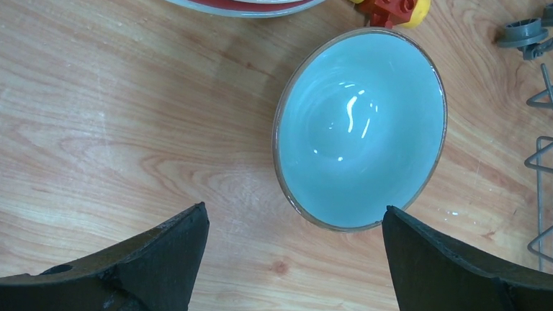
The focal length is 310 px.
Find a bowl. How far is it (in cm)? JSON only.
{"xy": [361, 122], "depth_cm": 21.3}
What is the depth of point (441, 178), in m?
0.304
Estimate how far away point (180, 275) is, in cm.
11.4
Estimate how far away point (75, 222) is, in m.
0.188
